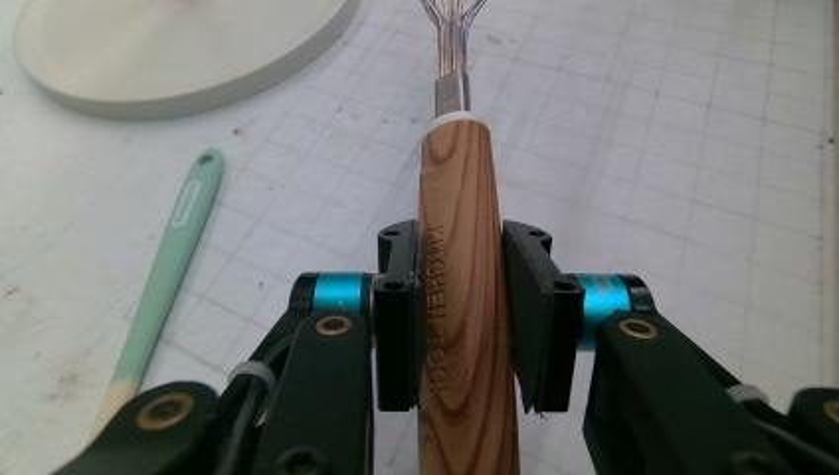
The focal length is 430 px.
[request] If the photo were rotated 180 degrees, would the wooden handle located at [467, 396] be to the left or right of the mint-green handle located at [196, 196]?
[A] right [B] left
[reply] [B] left
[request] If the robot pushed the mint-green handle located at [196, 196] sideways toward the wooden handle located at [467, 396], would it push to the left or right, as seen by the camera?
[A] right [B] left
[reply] [A] right
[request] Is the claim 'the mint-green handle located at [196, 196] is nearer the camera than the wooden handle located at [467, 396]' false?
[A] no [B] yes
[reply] [B] yes
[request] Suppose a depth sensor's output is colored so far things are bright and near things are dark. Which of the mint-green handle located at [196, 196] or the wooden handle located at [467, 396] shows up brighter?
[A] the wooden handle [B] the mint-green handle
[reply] [B] the mint-green handle
